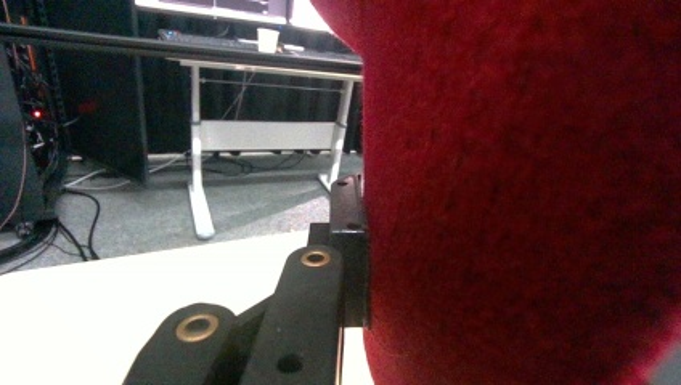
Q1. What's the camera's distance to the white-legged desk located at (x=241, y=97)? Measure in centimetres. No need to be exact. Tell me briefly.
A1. The camera is 183 cm from the white-legged desk located at (x=241, y=97).

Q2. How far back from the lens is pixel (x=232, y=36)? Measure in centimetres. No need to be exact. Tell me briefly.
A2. It's about 154 cm away.

